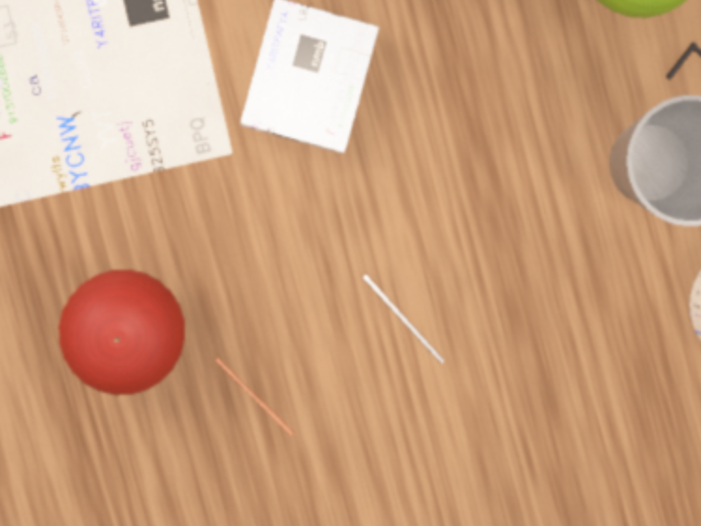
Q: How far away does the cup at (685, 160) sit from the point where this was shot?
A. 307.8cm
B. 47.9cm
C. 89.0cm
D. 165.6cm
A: C
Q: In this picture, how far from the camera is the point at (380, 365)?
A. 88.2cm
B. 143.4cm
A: A
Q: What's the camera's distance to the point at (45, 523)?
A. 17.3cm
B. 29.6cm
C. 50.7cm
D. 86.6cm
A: D
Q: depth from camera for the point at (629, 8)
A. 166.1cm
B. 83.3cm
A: B
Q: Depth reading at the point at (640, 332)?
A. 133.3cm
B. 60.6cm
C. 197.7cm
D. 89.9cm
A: D
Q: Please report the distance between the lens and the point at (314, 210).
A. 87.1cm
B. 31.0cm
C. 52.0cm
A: A
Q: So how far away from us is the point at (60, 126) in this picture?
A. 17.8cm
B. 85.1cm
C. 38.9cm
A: B
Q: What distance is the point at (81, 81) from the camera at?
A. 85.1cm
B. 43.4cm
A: A
